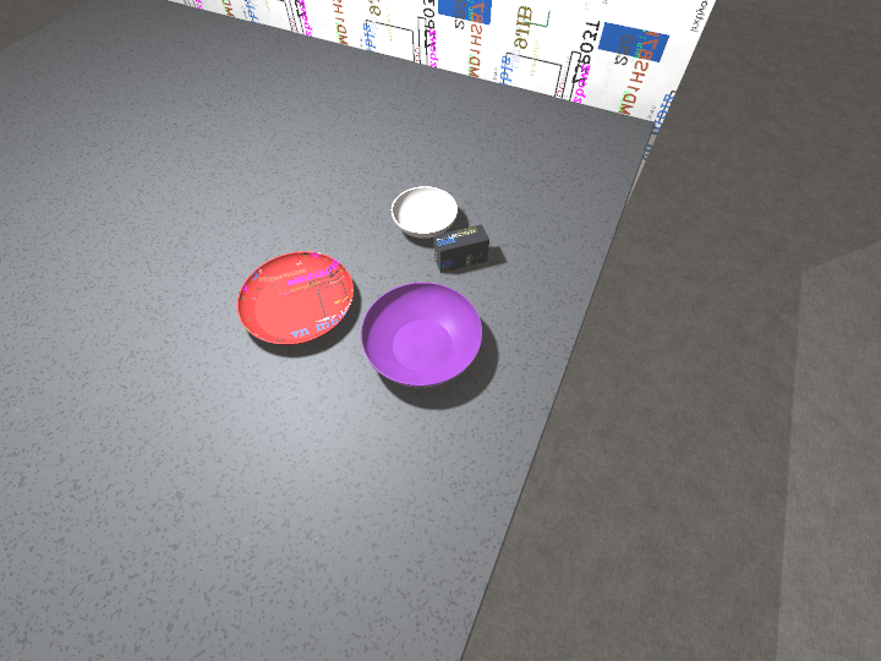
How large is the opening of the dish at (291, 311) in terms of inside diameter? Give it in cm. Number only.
13.6

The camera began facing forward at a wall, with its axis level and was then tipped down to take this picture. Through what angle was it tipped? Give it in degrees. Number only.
58

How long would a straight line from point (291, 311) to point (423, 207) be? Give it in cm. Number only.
23.9

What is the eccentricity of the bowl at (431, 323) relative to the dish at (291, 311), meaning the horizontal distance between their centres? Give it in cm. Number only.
16.6

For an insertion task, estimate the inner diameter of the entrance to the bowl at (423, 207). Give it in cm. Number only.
8.6

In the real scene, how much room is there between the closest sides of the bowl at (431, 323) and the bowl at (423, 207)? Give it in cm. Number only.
8.4

